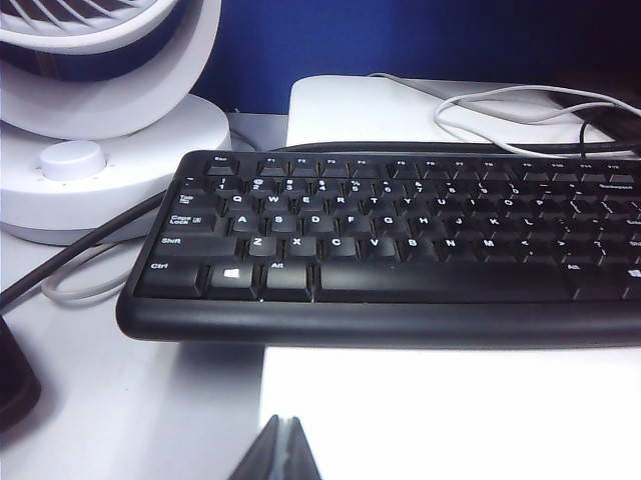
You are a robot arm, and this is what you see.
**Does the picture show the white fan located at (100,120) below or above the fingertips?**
above

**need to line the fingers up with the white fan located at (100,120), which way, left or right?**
left

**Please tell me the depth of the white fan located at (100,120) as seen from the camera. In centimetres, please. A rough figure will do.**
33 centimetres

